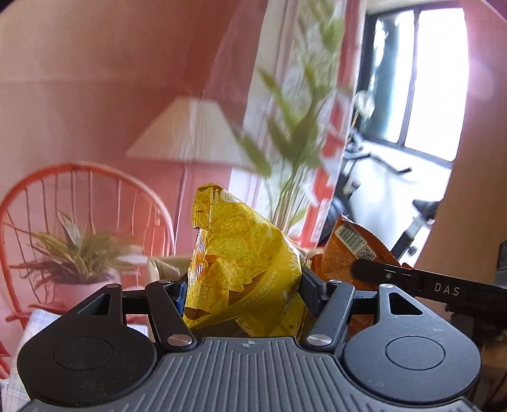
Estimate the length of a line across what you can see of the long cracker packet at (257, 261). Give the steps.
Real size ≈ 5.8 cm
Edge pixels: (192, 256), (300, 265)
Size in pixels = √((300 − 192)² + (265 − 256)²) = 108 px
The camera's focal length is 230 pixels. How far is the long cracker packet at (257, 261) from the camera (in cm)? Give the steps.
Depth = focal length × real size / size in pixels = 230 × 5.8 / 108 = 12.4 cm
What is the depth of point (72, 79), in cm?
26.2
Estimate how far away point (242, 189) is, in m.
0.547
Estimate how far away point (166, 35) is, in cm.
31.9
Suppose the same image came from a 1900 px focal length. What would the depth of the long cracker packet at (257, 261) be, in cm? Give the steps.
Depth = focal length × real size / size in pixels = 1900 × 5.8 / 108 = 102.0 cm
